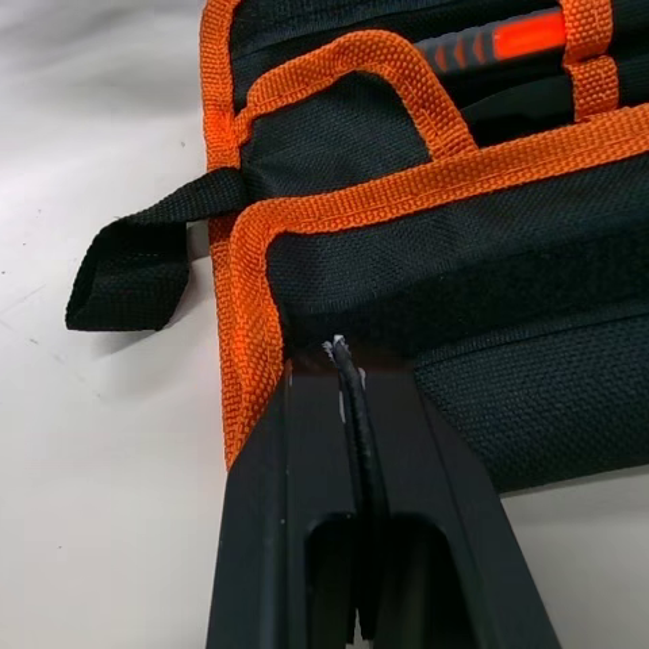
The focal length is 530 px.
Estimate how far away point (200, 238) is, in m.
0.136
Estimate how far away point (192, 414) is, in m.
0.110
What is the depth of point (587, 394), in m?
0.086
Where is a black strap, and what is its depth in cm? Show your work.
Pixel: (131, 277)
Opposite edges: (97, 331), (201, 176)
Span in the image = √((201 - 97)² + (331 - 176)²) = 187 px
True span ≈ 4.3 cm
Distance = focal length · true span / span in the image = 530 · 4.3 / 187 = 12.2 cm
